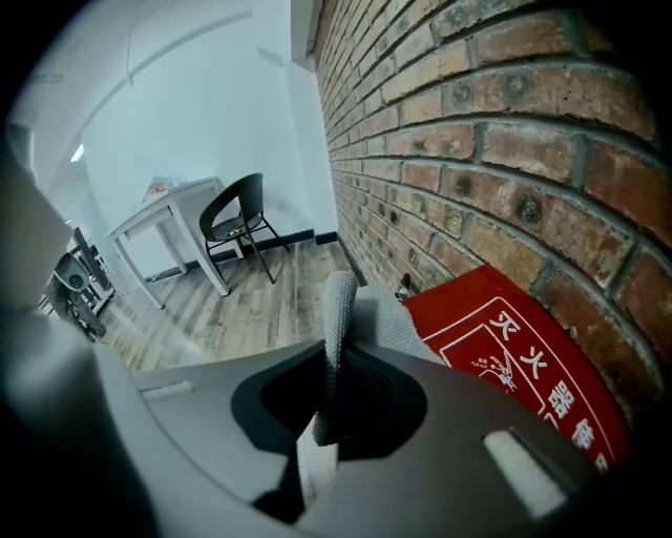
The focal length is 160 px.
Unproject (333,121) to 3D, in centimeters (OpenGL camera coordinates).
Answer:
(-1.8, 72.7, -65.2)

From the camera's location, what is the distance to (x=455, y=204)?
7.75 inches

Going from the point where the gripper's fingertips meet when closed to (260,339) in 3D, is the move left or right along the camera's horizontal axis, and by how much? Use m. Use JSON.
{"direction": "left", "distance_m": 0.369}

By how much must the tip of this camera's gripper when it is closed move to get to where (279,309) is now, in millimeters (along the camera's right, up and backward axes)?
(-314, -206, -736)

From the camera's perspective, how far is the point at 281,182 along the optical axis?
44.86 inches

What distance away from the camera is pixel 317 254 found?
124.7cm

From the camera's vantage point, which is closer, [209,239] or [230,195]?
[230,195]

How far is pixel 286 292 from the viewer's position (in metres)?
0.945

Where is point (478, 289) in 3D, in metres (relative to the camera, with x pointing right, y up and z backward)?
(0.136, -0.025, -0.122)

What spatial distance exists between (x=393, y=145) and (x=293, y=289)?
887 mm

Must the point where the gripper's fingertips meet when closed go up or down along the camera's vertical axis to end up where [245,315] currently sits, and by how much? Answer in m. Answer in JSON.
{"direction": "down", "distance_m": 0.253}

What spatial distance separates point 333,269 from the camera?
1070 mm

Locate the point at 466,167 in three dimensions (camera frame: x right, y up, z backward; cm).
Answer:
(17.2, 12.7, -15.6)

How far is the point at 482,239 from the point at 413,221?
0.164 m

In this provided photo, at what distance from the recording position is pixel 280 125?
891mm

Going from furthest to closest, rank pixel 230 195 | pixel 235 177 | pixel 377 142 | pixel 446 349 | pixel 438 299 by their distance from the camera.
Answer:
pixel 235 177 → pixel 230 195 → pixel 377 142 → pixel 438 299 → pixel 446 349

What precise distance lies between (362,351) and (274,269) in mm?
1190

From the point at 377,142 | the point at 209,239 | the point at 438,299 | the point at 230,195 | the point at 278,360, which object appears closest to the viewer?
the point at 278,360

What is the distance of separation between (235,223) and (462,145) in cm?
127.1

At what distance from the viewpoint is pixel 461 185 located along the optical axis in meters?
0.175

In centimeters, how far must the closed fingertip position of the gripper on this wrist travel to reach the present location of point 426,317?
8.2

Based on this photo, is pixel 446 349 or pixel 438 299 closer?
pixel 446 349

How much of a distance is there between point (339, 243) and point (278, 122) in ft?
3.426

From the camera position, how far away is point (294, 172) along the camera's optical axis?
1.113 meters

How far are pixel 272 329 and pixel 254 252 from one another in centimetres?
94.6

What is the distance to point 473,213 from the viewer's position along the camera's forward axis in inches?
6.71
